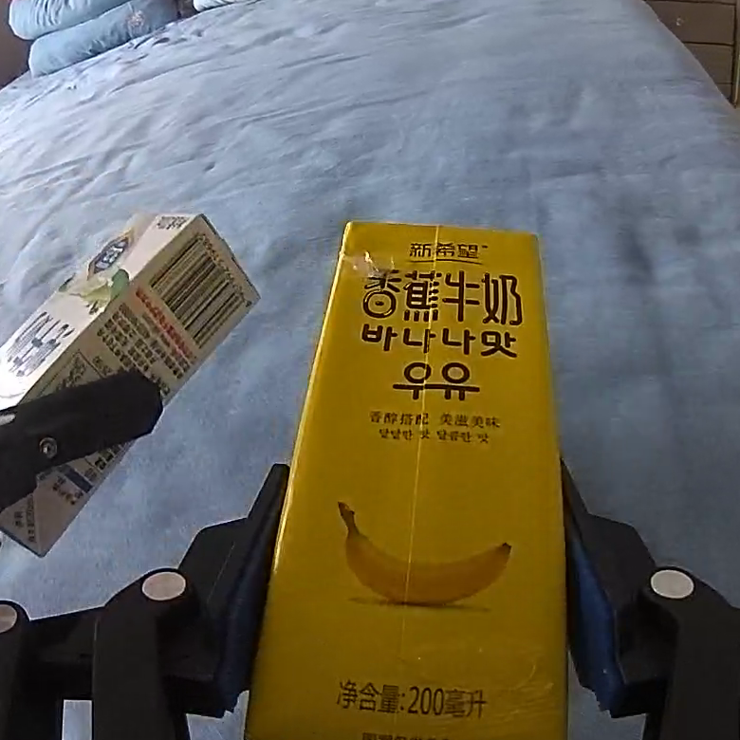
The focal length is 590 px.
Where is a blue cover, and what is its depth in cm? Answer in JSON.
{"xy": [153, 10], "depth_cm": 136.1}
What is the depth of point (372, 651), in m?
0.08
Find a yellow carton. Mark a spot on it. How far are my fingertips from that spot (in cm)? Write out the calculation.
Where the fingertips would meet: at (415, 491), depth ≈ 12.9 cm
Yellow carton: at (416, 601), depth ≈ 8.2 cm
Forward = object depth - fingertip depth = 8.2 - 12.9 = -4.7 cm
Right of the fingertips ≈ 0.0 cm
Down from the fingertips ≈ 0.5 cm
Distance = √(forward² + right² + down²) = √((-4.7)² + 0.0² + 0.5²) = 4.7 cm
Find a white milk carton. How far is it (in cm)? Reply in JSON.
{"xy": [163, 293], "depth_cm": 16.0}
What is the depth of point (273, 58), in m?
0.71
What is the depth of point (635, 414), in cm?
21.0
